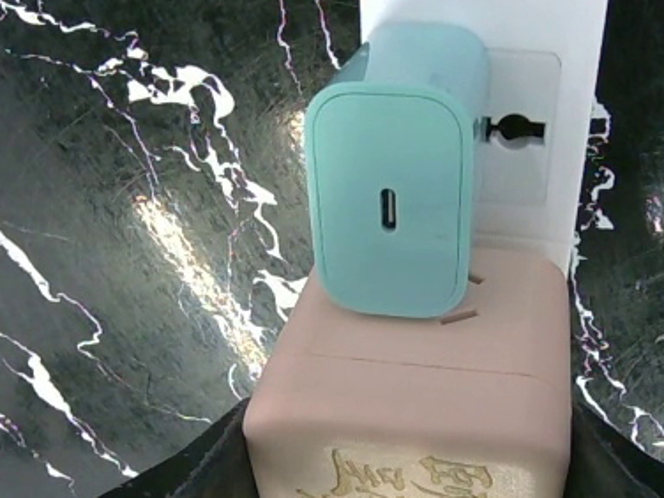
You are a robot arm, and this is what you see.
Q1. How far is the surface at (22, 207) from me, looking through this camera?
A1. 0.240 meters from the camera.

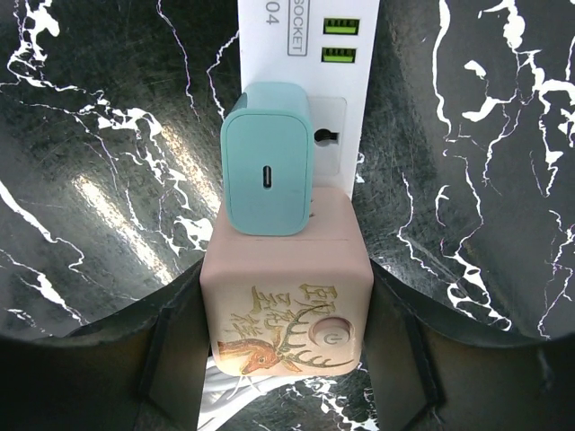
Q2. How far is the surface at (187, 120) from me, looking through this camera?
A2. 0.173 meters from the camera.

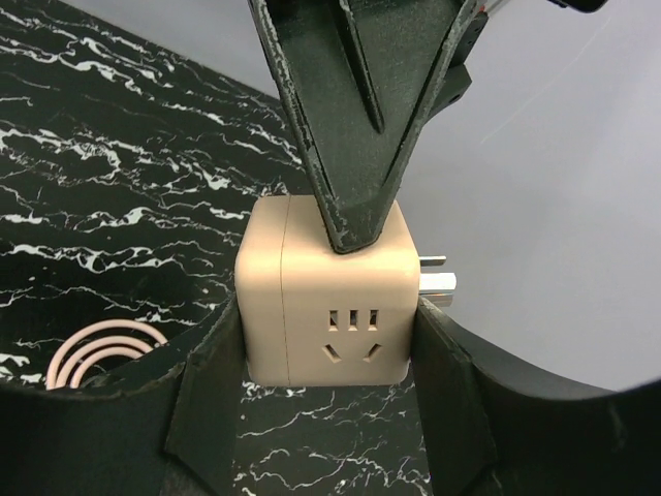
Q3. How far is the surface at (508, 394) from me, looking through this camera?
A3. 0.066 meters from the camera.

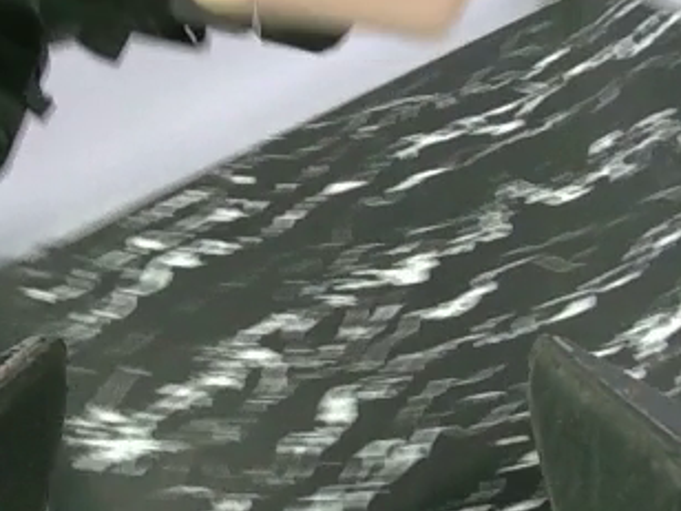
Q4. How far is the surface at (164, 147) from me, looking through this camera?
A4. 0.861 meters from the camera.

